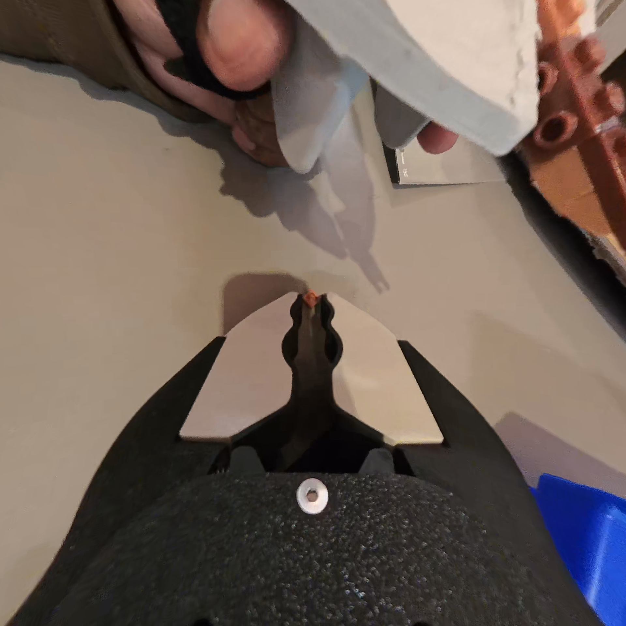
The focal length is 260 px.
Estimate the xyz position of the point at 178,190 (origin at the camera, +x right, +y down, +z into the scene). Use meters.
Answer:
(-0.081, -0.073, 0.158)

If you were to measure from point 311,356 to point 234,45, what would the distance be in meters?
0.121

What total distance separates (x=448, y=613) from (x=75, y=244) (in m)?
0.203

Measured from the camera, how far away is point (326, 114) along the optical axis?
0.212 ft

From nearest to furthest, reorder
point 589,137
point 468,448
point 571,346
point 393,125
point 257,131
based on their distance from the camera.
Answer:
point 589,137 → point 468,448 → point 393,125 → point 257,131 → point 571,346

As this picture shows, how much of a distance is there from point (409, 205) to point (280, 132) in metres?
0.110

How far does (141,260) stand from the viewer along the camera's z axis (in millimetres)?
147

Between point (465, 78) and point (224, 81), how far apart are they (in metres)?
0.056

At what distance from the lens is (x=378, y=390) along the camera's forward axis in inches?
3.00

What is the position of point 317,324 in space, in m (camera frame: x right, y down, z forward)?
(0.003, 0.007, 0.148)

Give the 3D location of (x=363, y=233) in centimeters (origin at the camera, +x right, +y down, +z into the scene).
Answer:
(3.1, -4.9, 16.2)

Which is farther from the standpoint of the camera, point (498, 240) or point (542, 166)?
point (498, 240)

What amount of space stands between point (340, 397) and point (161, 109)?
21.1 cm

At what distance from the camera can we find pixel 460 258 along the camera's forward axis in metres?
0.164

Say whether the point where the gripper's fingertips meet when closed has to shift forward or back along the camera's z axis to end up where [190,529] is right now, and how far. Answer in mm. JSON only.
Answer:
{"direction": "back", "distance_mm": 99}

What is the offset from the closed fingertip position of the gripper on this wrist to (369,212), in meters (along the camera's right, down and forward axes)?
(0.036, -0.055, 0.021)

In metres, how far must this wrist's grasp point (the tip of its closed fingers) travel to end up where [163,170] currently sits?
0.120

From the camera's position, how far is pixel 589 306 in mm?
164

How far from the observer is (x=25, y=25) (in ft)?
0.451

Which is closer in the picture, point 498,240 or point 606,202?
point 606,202

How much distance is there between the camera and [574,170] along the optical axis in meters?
0.045

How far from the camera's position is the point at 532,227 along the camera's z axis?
0.172 meters

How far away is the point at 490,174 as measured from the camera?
0.583 ft

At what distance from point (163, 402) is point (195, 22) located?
0.310 feet

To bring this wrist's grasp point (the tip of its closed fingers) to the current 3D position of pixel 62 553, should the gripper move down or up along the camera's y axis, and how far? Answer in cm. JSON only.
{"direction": "down", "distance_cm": 5.0}

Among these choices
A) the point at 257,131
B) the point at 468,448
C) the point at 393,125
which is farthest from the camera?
the point at 257,131
